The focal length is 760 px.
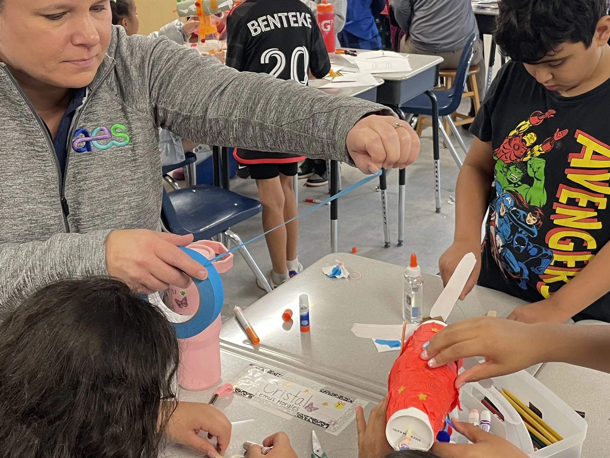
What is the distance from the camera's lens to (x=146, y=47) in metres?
1.34

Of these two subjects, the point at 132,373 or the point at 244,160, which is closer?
the point at 132,373

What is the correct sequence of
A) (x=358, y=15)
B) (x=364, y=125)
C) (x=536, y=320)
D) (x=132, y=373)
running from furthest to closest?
(x=358, y=15)
(x=536, y=320)
(x=364, y=125)
(x=132, y=373)

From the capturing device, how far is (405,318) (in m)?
1.56

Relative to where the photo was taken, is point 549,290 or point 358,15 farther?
point 358,15

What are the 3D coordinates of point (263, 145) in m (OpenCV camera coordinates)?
(-0.07, -0.15, 1.33)

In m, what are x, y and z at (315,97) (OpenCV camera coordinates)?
(0.02, -0.22, 1.28)

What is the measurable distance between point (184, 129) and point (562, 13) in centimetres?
77

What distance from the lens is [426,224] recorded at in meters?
3.95

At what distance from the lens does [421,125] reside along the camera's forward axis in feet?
16.4

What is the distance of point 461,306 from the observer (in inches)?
62.8

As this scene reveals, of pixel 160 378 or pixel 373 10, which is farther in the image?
pixel 373 10

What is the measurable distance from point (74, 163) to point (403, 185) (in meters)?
2.52

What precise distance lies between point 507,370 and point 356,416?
0.79 feet

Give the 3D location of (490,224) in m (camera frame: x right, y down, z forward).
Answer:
(0.45, -0.01, 1.79)

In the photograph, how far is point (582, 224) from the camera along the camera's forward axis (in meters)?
1.56

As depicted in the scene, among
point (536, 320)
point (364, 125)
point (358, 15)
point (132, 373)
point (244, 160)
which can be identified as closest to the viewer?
point (132, 373)

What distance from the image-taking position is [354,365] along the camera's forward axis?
1.44 m

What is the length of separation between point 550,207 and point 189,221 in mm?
1390

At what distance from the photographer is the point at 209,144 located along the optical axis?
1348mm

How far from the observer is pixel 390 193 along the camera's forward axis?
14.3 ft

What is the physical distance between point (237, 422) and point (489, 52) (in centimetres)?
581

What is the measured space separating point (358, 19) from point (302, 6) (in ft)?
5.05
